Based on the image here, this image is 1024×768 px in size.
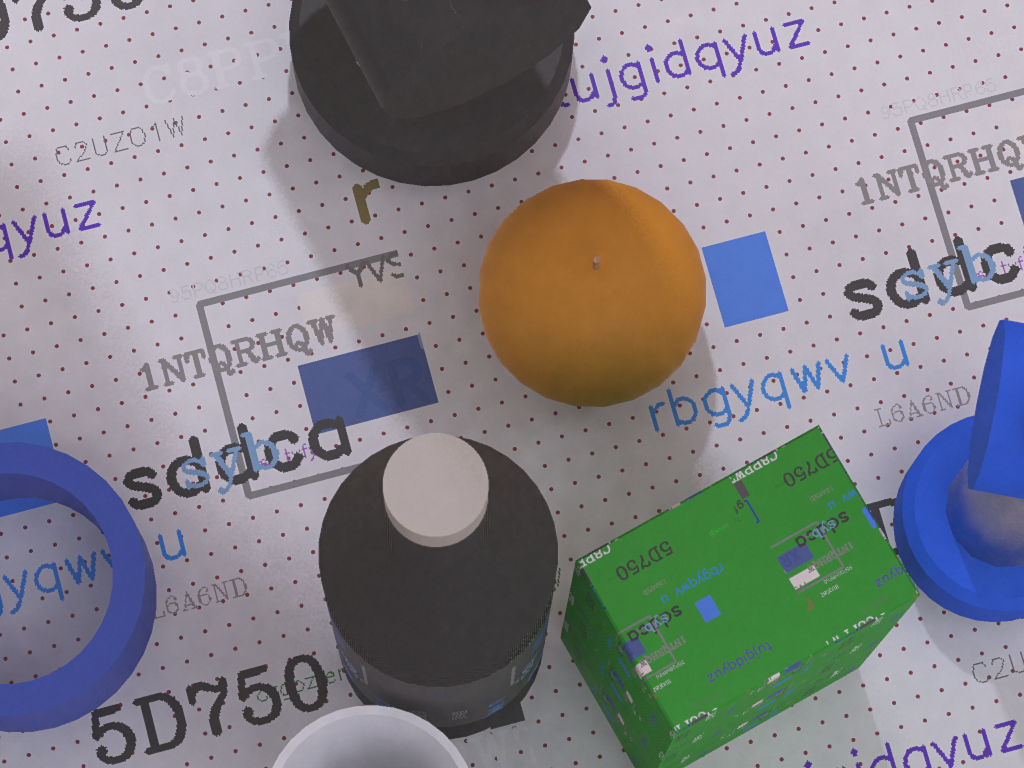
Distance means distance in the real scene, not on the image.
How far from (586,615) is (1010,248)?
0.26 metres

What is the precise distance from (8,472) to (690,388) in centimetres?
25.6

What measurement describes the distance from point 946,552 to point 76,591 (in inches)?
12.59

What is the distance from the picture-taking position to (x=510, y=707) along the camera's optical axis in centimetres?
124.1

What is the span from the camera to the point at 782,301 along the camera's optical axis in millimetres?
1293

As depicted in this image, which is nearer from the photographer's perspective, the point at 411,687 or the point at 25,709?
the point at 411,687

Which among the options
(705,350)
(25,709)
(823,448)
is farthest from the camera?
(705,350)

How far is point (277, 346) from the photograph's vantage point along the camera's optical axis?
1.29m

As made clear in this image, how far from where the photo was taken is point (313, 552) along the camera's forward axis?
1.27 meters

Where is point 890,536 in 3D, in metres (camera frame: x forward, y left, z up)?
(1.275, -0.141, -0.057)

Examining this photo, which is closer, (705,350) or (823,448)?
(823,448)

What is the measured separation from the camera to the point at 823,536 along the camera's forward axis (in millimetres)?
1097

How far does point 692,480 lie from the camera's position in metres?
1.28

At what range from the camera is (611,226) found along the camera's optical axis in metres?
1.22

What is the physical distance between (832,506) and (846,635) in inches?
1.65

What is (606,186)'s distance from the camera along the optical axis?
4.058 feet

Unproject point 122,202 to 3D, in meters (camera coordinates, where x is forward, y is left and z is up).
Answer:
(1.298, 0.148, 0.069)

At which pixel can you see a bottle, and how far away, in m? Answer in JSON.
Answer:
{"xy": [440, 580], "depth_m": 1.031}
